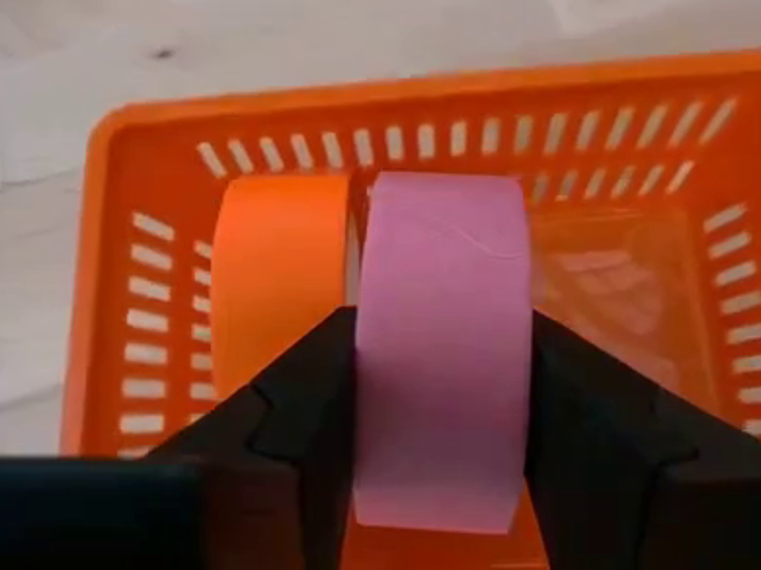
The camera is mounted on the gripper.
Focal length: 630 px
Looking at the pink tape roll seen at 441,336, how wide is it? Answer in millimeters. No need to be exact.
About 24mm.
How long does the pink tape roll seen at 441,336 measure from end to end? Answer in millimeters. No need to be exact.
About 56mm.
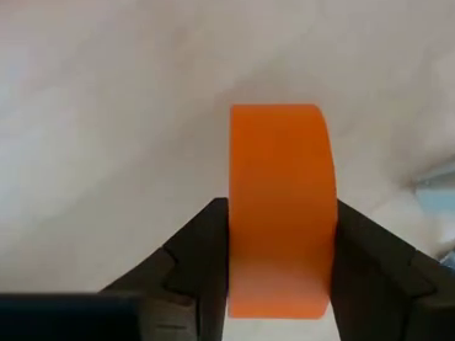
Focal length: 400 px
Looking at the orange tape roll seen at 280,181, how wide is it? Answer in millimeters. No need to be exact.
About 24mm.
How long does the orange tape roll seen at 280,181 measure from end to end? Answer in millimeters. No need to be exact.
About 54mm.
